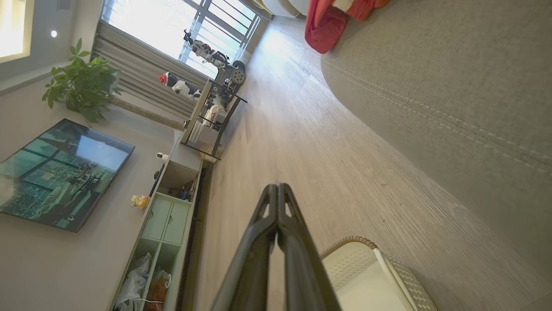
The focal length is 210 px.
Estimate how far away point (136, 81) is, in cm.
340.2
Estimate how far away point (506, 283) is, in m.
0.318
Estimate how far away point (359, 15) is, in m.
0.311
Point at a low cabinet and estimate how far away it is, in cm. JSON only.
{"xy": [168, 220], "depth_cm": 174.4}
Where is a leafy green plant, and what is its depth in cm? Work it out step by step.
Position in the image: (82, 87)
Edge pixels: (57, 67), (106, 104)
Apparent size = sqrt((106 - 57)^2 + (104 - 67)^2) = 61 px
Actual size ≈ 82.6 cm
Distance from the camera = focal length * actual size / apparent size = 210 * 82.6 / 61 = 284.4 cm
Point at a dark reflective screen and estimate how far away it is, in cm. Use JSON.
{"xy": [64, 172], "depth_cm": 195.7}
